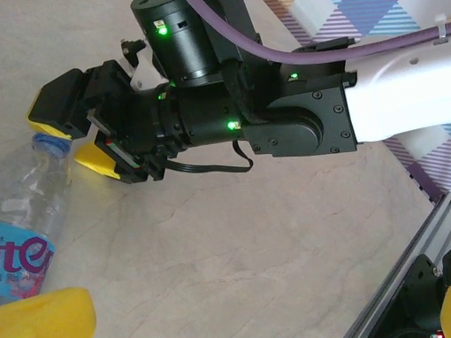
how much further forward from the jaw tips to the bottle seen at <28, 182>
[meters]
0.188
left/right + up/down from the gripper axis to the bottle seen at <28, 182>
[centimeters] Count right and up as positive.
-19.7, -6.0
